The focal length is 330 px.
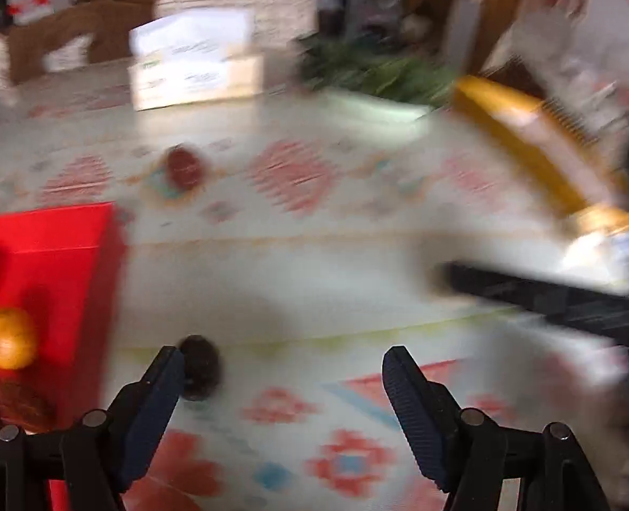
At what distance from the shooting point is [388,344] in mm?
170

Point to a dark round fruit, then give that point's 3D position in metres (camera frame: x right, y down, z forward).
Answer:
(201, 368), at (-0.050, 0.051, 0.136)

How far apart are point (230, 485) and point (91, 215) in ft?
0.522

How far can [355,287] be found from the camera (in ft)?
0.628

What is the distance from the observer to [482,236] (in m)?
0.248

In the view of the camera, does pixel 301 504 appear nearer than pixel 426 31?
Yes

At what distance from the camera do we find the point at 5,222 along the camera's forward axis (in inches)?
5.39

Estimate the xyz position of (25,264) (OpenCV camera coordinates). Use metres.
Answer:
(-0.188, 0.004, 0.152)

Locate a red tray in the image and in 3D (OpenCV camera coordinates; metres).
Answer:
(36,245), at (-0.181, -0.008, 0.158)

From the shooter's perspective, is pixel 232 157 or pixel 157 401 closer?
pixel 157 401

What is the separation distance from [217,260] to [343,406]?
0.355ft

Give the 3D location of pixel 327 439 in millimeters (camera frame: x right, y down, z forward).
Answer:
(7, 83, 131)

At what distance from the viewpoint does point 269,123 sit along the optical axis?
0.312 metres

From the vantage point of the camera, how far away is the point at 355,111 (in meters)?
0.359

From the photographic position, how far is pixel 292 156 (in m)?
0.274

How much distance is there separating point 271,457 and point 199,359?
0.056 meters

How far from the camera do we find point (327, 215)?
0.230m

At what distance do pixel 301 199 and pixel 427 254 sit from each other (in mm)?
98

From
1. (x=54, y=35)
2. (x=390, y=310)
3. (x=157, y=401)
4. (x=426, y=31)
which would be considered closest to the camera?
(x=157, y=401)
